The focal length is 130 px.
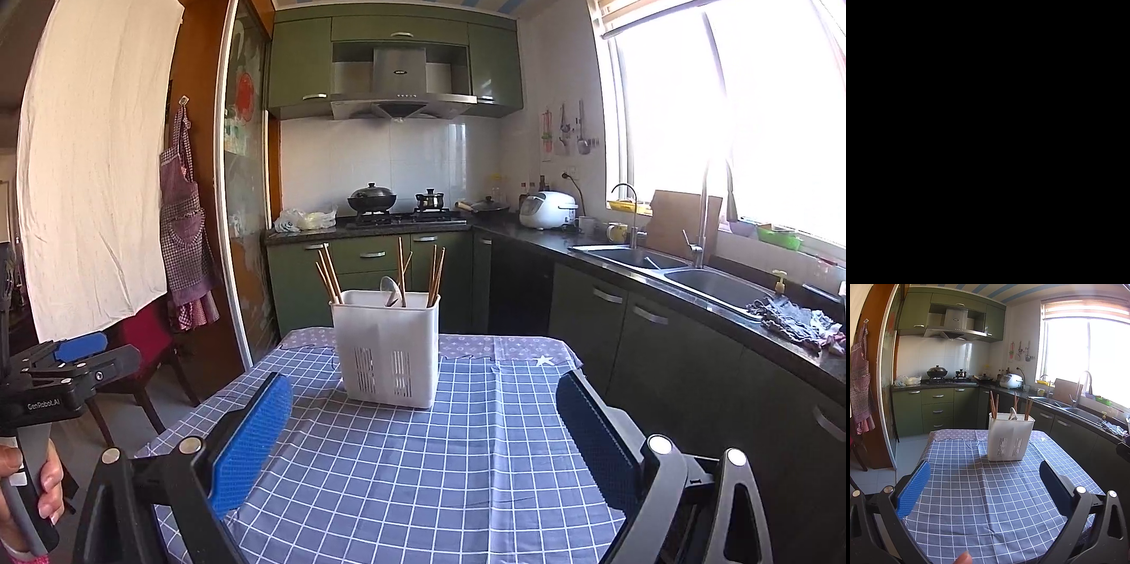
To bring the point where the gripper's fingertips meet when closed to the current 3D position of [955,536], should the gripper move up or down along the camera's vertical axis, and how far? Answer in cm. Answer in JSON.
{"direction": "down", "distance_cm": 19.3}

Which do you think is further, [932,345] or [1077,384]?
[932,345]

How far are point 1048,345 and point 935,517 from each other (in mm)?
2138

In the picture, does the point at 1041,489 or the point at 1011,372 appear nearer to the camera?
the point at 1041,489

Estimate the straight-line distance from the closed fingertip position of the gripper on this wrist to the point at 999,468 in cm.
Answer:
31.2

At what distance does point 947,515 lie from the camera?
0.24 metres

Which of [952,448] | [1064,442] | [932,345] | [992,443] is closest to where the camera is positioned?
[992,443]

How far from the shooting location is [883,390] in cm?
98.5

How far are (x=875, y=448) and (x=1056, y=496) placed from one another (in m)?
1.53

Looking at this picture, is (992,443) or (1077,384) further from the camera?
(1077,384)

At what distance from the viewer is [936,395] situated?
1680 mm

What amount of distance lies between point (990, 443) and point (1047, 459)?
252mm

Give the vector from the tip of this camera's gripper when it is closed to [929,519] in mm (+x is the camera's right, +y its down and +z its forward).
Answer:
(-127, 175, 85)

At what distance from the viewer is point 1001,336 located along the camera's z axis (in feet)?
6.50

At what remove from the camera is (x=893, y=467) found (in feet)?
3.66

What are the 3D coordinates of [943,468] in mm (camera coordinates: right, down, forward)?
(-144, 142, 383)

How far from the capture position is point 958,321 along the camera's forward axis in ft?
5.17

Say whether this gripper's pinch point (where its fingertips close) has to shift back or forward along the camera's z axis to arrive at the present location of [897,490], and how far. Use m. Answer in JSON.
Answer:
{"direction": "back", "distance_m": 0.068}

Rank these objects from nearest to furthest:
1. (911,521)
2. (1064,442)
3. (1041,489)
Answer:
1. (911,521)
2. (1041,489)
3. (1064,442)

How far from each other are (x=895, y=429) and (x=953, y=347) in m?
1.67

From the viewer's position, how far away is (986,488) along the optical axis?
0.33 metres

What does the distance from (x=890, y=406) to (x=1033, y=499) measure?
70.50 inches

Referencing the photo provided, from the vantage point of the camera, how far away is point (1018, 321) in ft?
5.62

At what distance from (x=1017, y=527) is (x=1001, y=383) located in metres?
1.81

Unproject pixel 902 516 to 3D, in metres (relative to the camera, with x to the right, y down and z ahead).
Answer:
(-0.054, 0.058, 0.054)

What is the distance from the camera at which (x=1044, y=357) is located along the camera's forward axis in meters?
1.65

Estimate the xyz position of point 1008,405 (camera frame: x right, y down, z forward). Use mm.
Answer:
(210, -203, 1478)
